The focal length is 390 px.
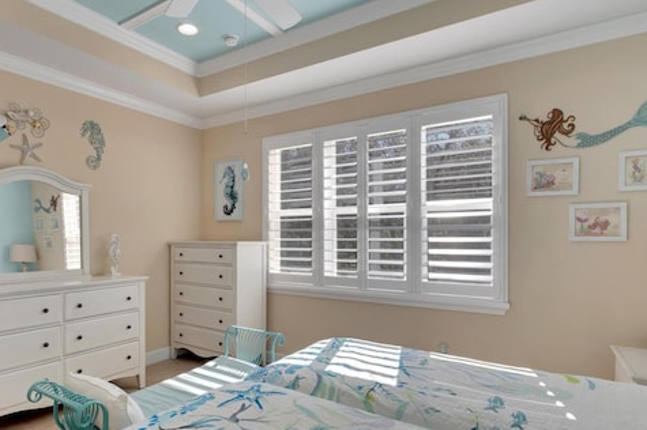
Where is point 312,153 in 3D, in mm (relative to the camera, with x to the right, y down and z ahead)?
(-125, -593, 3792)

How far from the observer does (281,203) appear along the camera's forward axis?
3.96 meters

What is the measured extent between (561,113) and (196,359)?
3894 millimetres

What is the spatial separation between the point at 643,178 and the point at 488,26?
1358 millimetres

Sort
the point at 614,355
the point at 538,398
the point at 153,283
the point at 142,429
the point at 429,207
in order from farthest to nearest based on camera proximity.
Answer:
the point at 153,283 → the point at 429,207 → the point at 614,355 → the point at 538,398 → the point at 142,429

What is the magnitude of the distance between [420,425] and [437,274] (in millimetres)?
1832

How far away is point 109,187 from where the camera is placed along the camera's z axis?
3.54 metres

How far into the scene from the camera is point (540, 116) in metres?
2.91

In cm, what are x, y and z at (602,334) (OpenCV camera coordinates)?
(180, 79, 268)

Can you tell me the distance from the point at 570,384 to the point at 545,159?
66.3 inches

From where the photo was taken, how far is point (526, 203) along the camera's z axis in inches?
115

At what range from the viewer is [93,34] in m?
2.86

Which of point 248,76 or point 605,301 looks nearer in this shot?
point 605,301

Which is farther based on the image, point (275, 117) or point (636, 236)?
point (275, 117)

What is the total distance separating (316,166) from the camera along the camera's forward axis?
3757mm

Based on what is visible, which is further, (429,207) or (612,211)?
(429,207)

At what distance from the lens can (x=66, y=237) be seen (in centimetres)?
316

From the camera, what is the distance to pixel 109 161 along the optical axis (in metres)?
3.55

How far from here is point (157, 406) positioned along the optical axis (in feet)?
6.26

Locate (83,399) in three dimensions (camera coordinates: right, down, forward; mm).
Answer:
(-965, 741, 1438)

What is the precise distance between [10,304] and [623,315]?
4.00 m

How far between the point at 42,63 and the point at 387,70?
279cm

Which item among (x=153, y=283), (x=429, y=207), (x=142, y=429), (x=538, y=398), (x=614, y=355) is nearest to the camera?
(x=142, y=429)
